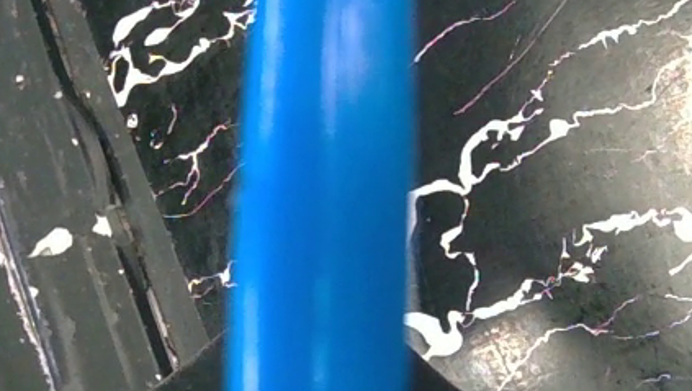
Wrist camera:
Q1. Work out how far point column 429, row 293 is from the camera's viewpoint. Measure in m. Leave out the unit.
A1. 0.283

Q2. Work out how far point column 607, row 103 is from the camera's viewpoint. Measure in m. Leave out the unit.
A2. 0.258

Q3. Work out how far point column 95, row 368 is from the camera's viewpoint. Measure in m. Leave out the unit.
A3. 0.348

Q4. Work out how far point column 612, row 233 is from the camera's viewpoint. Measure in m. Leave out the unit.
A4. 0.257

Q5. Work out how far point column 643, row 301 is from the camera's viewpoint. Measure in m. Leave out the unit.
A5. 0.253

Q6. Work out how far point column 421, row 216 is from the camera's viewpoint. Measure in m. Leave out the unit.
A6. 0.284

